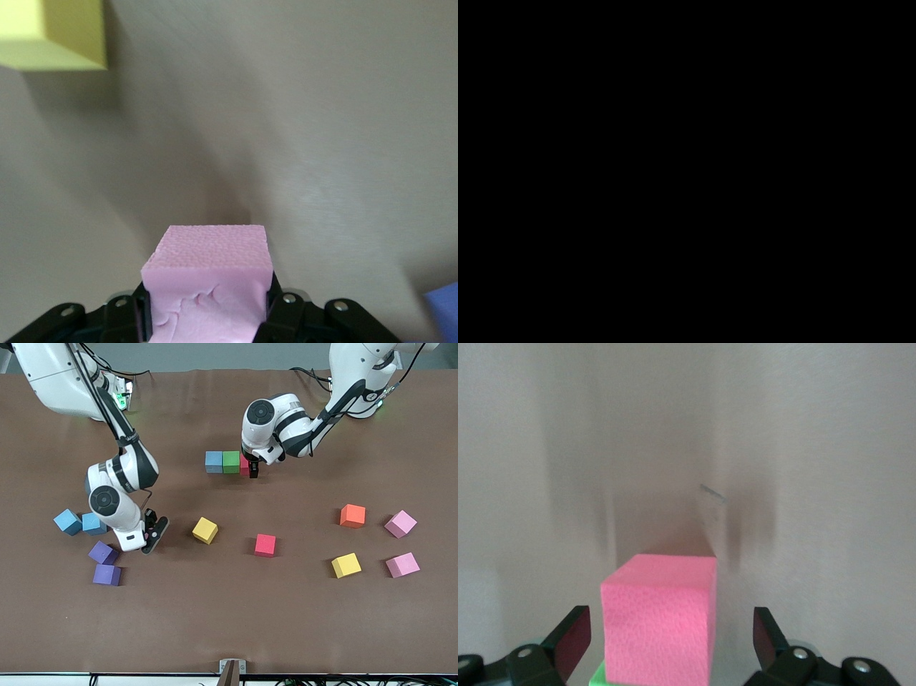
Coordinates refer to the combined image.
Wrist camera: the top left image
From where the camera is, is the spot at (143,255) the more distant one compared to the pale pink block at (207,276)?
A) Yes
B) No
A) Yes
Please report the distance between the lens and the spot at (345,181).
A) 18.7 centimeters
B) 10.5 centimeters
A) 18.7 centimeters
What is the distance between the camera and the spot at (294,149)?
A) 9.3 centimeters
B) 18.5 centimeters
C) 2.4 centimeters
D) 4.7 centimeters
B) 18.5 centimeters
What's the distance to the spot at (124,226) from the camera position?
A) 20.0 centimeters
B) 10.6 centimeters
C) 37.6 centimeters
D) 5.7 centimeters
A) 20.0 centimeters
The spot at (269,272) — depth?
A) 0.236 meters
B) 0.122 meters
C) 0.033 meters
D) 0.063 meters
B) 0.122 meters
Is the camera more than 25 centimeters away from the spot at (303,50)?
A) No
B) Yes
A) No
